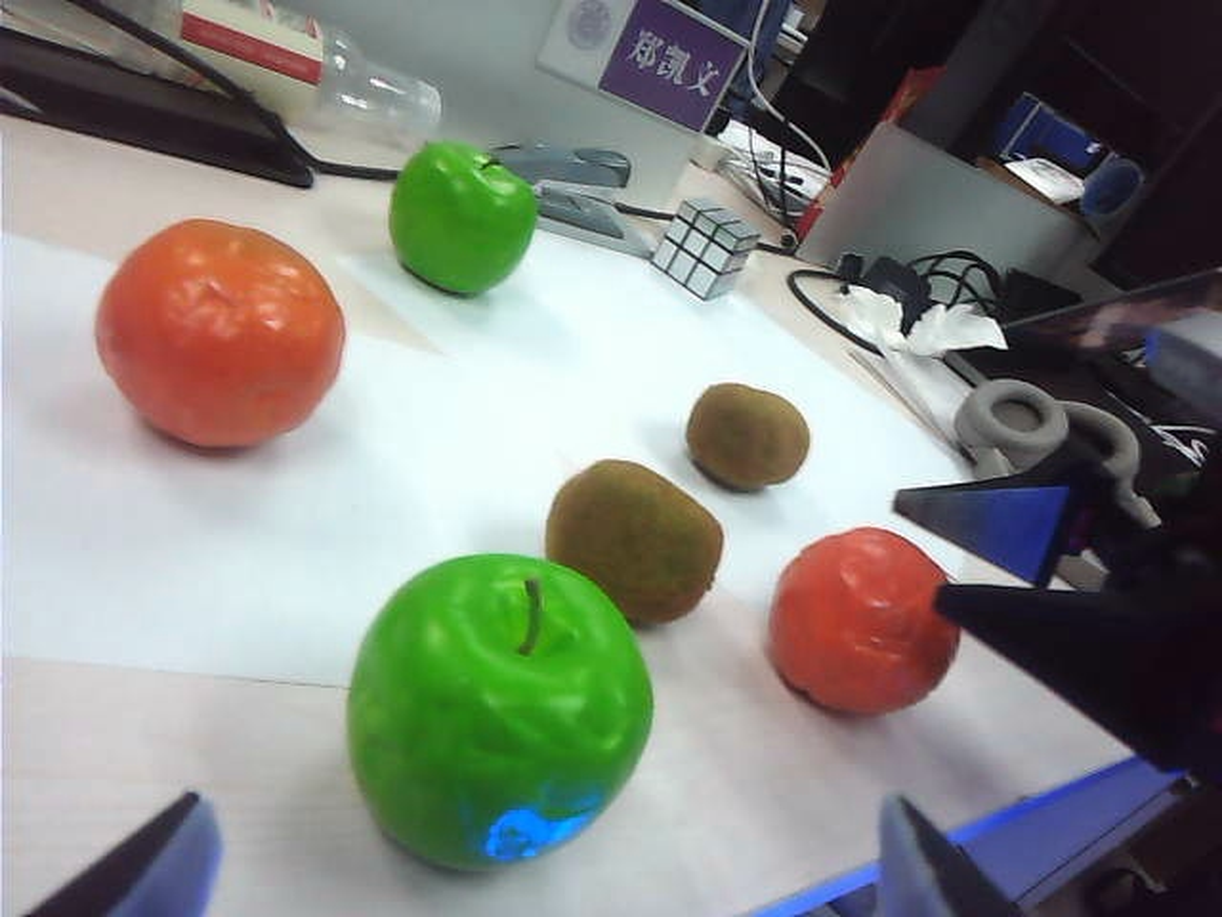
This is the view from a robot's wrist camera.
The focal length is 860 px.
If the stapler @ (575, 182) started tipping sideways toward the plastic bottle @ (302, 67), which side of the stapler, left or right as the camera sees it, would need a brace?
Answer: left
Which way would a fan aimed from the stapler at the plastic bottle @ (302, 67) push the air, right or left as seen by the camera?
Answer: left
